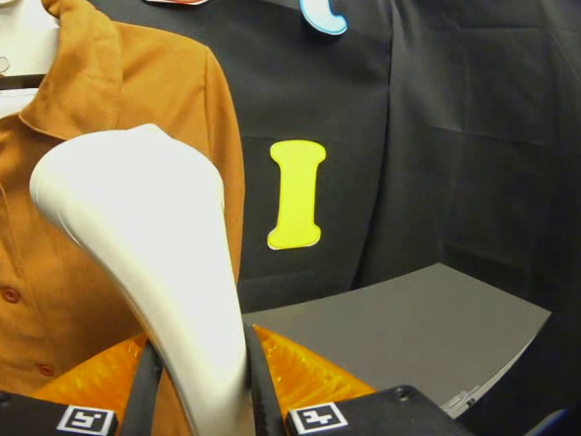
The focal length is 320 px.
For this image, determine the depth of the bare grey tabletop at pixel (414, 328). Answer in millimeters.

412 millimeters.

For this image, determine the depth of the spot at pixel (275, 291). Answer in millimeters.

930 millimeters.

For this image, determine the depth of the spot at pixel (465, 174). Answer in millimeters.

904 millimeters.

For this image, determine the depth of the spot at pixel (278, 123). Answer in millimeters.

771 millimeters.

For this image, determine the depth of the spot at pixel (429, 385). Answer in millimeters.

298 millimeters.

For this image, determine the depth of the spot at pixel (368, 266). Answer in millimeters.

1106 millimeters.

